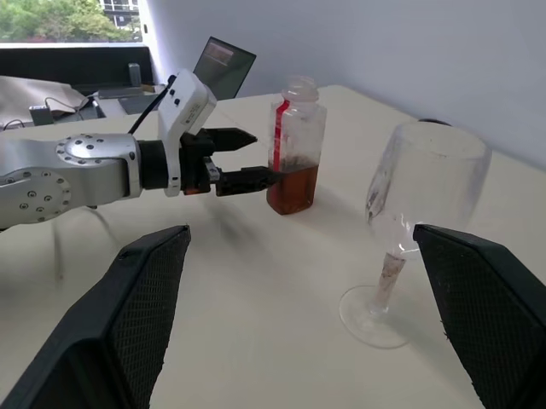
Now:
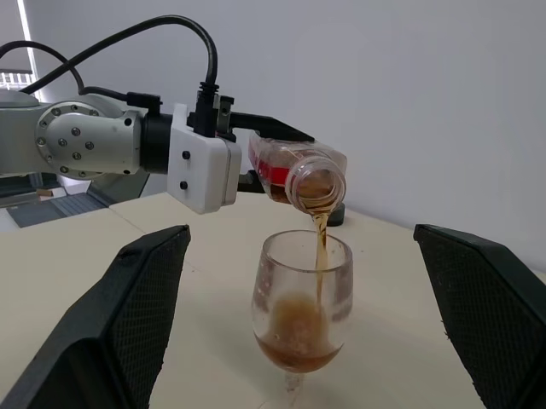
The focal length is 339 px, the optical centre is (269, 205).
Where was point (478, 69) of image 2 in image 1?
out of view
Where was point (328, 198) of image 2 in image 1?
moved
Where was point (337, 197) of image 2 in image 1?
moved
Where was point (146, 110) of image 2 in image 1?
moved
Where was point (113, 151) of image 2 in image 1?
moved
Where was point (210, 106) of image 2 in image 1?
moved
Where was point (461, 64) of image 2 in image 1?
out of view
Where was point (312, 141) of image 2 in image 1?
moved
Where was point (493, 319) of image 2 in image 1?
on the gripper
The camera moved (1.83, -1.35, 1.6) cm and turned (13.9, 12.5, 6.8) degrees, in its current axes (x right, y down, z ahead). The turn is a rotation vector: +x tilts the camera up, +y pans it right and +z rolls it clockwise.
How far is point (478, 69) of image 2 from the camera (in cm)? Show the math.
Match in image 1: out of view, so can't triangulate
Estimated depth ~ 50.9 cm
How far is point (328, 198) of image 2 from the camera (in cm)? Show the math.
Match in image 1: it moved, so can't triangulate
Estimated depth ~ 21.1 cm
